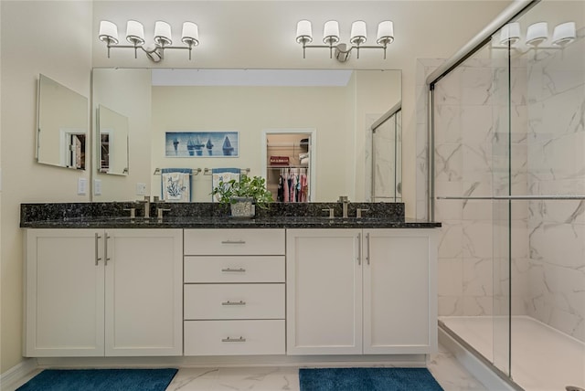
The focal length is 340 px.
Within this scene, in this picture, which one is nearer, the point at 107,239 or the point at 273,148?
the point at 107,239

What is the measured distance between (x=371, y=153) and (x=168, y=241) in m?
1.49

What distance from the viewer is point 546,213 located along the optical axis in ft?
7.07

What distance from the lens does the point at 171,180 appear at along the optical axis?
2.46 metres

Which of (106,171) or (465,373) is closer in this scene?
(465,373)

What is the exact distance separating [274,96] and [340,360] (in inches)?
71.1

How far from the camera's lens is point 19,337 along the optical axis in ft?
6.10

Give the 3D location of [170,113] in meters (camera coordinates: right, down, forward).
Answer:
(-0.88, -0.59, 2.47)

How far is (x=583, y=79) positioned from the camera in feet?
5.70

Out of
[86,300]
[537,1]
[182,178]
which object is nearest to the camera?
[537,1]

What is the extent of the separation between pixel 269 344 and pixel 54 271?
124 cm

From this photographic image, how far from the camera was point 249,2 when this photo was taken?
2.54m

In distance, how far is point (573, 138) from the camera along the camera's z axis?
6.03 feet

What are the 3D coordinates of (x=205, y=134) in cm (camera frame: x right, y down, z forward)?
(-62, -44, 246)

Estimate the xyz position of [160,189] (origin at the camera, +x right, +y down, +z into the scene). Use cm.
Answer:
(-95, -4, 247)

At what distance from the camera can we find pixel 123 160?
8.21 feet

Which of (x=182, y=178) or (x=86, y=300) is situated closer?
(x=86, y=300)

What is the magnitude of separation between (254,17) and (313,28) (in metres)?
0.45

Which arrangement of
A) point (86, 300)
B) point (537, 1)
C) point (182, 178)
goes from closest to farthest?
point (537, 1) → point (86, 300) → point (182, 178)

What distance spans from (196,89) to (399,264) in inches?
72.2

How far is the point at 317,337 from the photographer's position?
1.93 metres

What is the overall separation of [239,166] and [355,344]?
139 centimetres

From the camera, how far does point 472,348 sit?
202 centimetres
